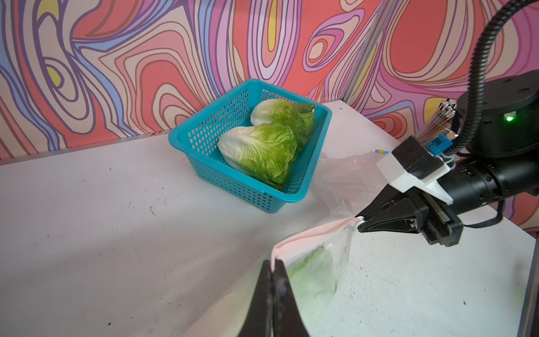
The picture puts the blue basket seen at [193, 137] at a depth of 38.7 cm.
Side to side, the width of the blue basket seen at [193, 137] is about 26.1 cm.
